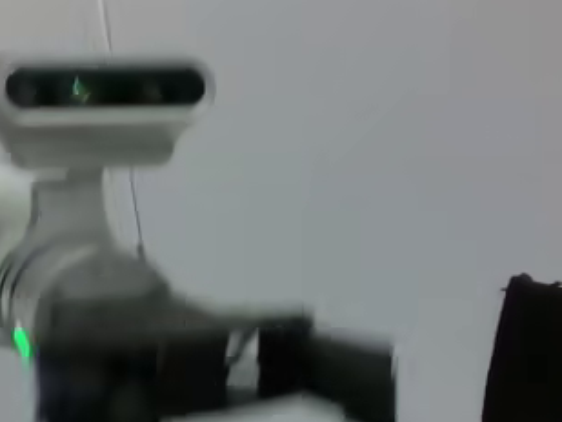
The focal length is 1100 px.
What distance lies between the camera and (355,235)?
0.836 m

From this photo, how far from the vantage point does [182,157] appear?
2.631ft

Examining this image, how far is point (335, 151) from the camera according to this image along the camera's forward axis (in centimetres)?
83.2

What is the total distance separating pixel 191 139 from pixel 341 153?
0.372 ft

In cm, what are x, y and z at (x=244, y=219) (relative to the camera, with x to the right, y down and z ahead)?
(-2.7, 0.6, 81.4)

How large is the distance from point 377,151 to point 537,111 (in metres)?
0.131

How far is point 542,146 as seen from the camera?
874 millimetres

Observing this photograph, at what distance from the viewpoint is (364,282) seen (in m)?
0.838

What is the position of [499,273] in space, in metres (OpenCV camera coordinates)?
(0.168, 0.049, 0.866)

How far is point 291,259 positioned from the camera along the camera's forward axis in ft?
2.701

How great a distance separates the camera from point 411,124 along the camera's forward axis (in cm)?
84.7

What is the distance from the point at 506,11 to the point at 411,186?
0.149 meters

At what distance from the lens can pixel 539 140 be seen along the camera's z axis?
873mm

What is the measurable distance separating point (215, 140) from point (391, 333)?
199 millimetres

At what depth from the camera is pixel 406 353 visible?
0.847 meters

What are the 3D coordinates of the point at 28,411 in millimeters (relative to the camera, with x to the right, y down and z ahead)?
(-181, 144, 772)

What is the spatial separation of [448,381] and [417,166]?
167 millimetres

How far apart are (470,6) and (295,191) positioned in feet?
0.630
